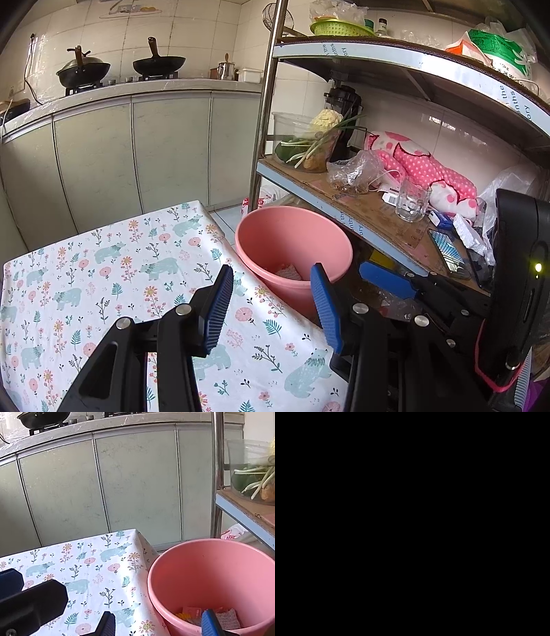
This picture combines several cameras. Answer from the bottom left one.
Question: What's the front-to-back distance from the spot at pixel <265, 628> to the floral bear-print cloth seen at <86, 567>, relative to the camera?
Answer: 18.1 centimetres

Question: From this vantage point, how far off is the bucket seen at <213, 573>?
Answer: 41.0 centimetres

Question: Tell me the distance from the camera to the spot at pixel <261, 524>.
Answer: 40.6 centimetres

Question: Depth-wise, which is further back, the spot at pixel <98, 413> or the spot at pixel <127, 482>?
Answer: The spot at pixel <98, 413>

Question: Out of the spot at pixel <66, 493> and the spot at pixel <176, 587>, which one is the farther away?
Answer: The spot at pixel <66, 493>

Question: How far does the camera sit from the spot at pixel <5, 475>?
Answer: 93.6 centimetres

